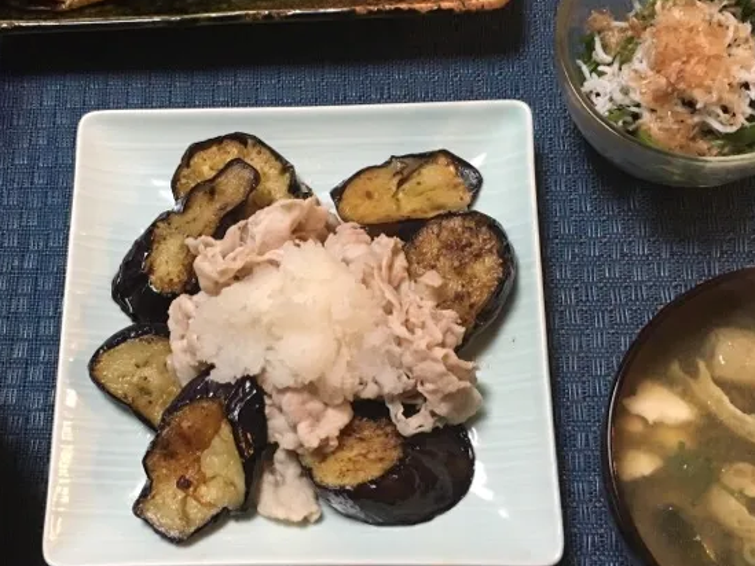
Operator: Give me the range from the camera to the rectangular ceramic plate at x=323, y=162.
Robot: Roughly 49.3 centimetres
